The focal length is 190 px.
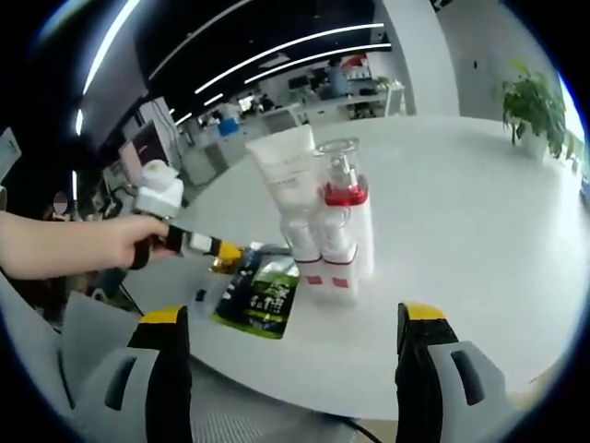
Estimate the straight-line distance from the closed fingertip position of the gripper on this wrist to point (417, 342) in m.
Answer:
0.080

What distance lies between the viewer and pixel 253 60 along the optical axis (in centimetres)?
324.3

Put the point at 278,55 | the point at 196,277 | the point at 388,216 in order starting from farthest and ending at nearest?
the point at 278,55 > the point at 196,277 > the point at 388,216

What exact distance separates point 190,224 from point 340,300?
51.5cm

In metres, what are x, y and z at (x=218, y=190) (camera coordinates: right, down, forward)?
(-0.280, -0.119, 0.703)

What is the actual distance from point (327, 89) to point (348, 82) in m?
0.437

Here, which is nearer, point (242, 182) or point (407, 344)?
point (407, 344)

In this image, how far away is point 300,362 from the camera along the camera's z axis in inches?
6.63

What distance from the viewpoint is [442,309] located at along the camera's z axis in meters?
0.151

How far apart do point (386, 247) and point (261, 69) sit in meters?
4.853

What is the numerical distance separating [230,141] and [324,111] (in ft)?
4.844

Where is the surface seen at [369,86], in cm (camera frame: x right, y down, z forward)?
(125.7, -221.6, 244.8)

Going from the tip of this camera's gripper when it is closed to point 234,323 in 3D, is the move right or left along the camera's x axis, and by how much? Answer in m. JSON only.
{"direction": "left", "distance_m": 0.090}

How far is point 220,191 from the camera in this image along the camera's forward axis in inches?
27.03

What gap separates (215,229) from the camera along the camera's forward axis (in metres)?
0.465

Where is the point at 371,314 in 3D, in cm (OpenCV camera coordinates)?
(8.8, 10.3, 18.7)

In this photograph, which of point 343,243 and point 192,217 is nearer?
point 343,243

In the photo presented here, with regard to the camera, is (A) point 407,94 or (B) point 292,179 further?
(A) point 407,94

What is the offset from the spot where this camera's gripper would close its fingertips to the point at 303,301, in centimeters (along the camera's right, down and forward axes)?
(0.3, 4.4, 10.2)

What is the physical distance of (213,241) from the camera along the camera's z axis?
0.859 feet

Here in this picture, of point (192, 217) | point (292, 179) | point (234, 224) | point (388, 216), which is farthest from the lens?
point (192, 217)

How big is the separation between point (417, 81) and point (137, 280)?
310.4 centimetres

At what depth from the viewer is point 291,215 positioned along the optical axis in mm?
176

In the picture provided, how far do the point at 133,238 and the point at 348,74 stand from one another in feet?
14.915

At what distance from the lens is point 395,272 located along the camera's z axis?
21.6cm

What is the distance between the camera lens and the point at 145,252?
0.198m

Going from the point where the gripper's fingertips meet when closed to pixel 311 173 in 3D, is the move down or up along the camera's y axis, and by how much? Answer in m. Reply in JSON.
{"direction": "up", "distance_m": 0.098}
